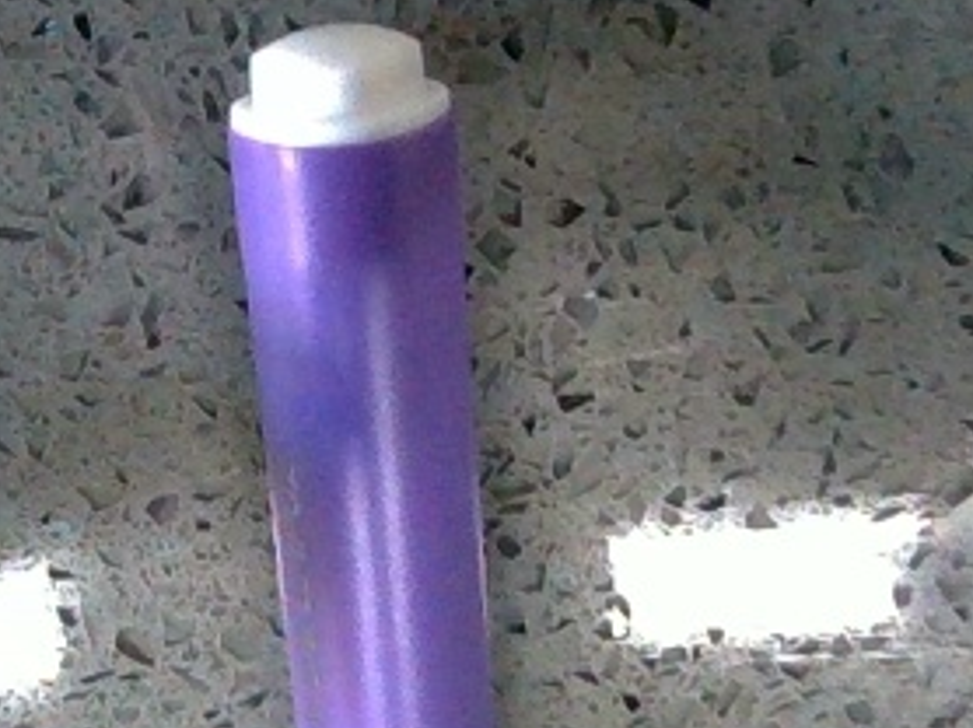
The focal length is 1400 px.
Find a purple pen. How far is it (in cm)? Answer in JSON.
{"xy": [348, 141], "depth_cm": 9.2}
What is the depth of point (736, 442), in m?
0.11
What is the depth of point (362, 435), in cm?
9.8
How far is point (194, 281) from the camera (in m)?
0.11
